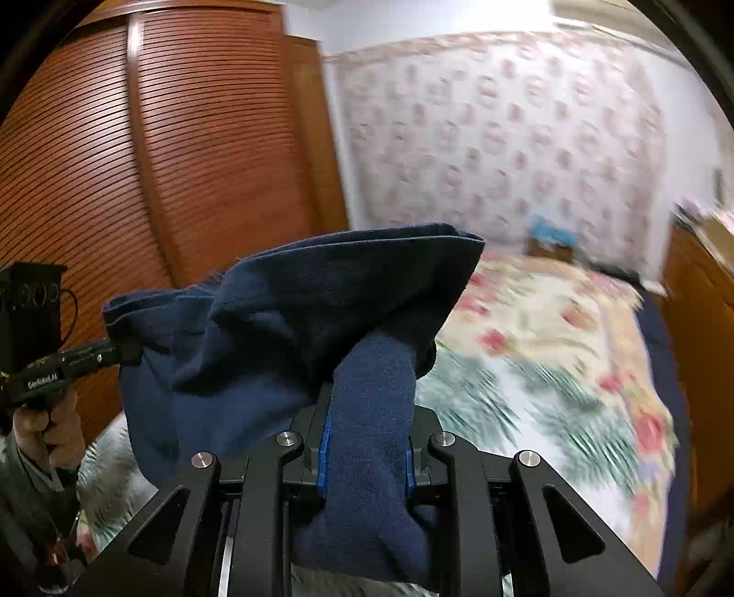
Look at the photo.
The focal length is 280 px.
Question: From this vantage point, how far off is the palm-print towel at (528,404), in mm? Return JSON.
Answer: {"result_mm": 588}

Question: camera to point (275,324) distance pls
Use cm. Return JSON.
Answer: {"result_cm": 12.3}

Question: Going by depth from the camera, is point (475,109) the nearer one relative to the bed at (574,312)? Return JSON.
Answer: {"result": false}

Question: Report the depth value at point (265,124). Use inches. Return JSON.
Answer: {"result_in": 38.3}

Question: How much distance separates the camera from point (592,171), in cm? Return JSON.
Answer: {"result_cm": 111.4}

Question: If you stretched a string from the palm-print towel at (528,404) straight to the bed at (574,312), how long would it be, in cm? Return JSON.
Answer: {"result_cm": 51.3}

